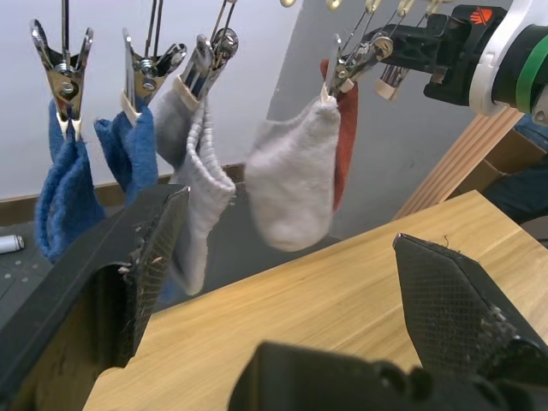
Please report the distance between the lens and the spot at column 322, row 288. ~37.4 cm
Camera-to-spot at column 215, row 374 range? ~29.6 cm
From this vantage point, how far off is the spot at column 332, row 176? ~31.1 cm
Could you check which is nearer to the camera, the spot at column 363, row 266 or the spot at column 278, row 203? The spot at column 278, row 203
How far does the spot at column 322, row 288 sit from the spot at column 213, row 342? ~13.0 cm
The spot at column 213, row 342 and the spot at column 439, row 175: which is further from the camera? The spot at column 439, row 175
